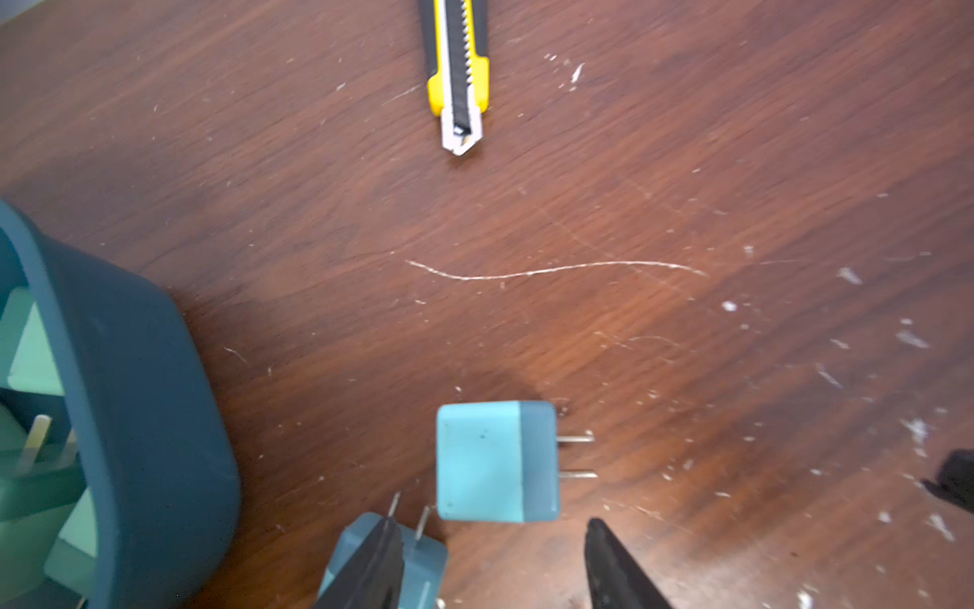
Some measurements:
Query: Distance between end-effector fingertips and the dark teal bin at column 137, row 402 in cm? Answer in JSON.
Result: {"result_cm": 12.0}
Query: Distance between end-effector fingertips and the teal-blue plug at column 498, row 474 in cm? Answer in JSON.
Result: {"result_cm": 2.9}
